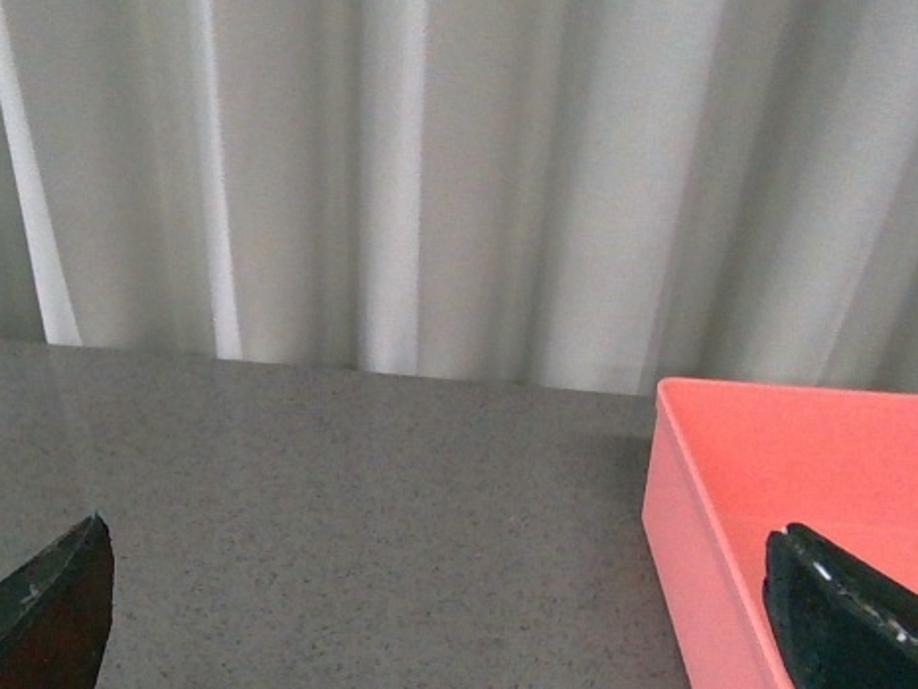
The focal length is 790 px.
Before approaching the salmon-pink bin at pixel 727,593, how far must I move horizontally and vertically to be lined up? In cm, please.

16.3 to the right, 20.4 down

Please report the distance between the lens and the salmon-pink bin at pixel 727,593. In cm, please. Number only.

36.4

